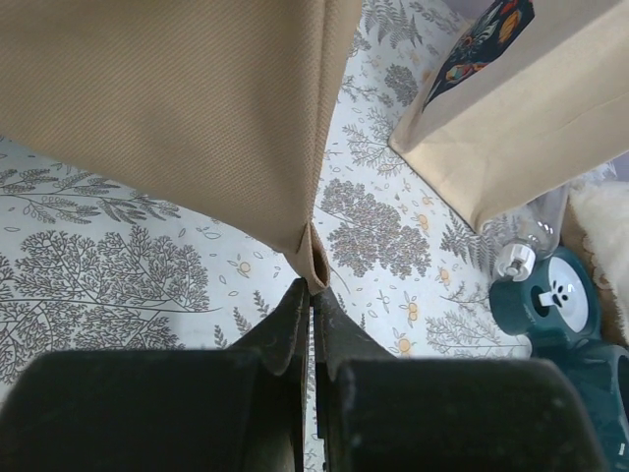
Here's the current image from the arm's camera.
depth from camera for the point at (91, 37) 9.1 centimeters.
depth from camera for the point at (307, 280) 12.8 centimeters.
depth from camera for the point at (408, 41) 48.1 centimeters.
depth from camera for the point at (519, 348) 41.4 centimeters.
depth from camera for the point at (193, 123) 10.1 centimeters.
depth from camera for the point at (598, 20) 24.9 centimeters.
